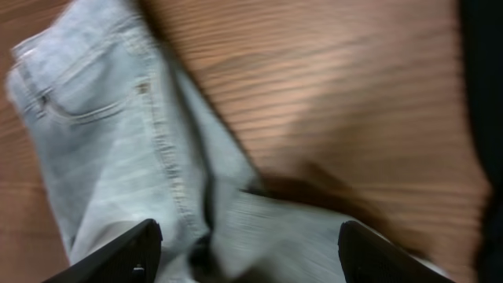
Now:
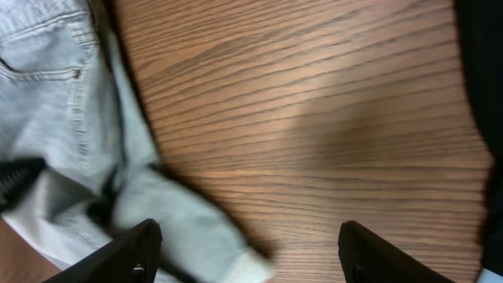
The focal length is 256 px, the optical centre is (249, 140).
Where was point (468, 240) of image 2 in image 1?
[464, 264]
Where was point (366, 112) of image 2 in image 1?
[371, 134]
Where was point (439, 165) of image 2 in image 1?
[439, 189]
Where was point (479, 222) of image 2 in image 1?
[475, 247]
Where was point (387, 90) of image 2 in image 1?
[392, 114]
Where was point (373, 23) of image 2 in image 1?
[382, 50]
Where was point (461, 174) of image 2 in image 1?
[459, 199]
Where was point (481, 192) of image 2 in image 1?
[477, 218]
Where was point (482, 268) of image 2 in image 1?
out of view
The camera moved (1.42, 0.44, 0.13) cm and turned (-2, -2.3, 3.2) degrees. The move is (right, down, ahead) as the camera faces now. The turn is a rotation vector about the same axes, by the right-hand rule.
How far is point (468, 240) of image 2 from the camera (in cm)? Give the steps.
Same point in image 1: (464, 264)
Lens distortion: small
Without the rotation = (464, 264) rotated by (2, 2.3, -3.2) degrees = (485, 245)
Disparity in x = 485 - 468 = 17 px
Pixels from centre = 485 - 249 = 236 px
Depth = (focal length * move right - pixels from centre * move ahead) / disparity = (256 * 1.42 - 236 * 0.13) / 17 = (363.52 - 30.68) / 17 = 332.84 / 17 = 19.6 cm
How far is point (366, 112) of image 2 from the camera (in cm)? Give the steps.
Same point in image 1: (371, 134)
Lens distortion: small
Without the rotation = (371, 134) rotated by (2, 2.3, -3.2) degrees = (383, 118)
Disparity in x = 383 - 366 = 17 px
Pixels from centre = 383 - 249 = 134 px
Depth = (focal length * move right - pixels from centre * move ahead) / disparity = (256 * 1.42 - 134 * 0.13) / 17 = (363.52 - 17.42) / 17 = 346.1 / 17 = 20.4 cm
